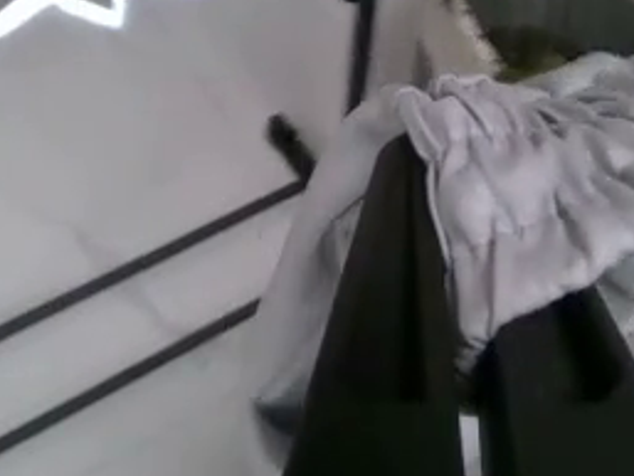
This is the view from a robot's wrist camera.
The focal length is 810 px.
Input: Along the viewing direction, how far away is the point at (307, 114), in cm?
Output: about 132.0 cm
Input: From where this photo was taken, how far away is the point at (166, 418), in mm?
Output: about 1064 mm
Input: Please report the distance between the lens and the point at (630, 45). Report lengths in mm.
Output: about 1064 mm
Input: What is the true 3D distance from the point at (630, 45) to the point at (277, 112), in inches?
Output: about 22.1 in
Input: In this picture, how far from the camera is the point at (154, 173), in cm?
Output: about 125.4 cm
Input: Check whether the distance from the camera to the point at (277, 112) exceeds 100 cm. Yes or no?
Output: yes
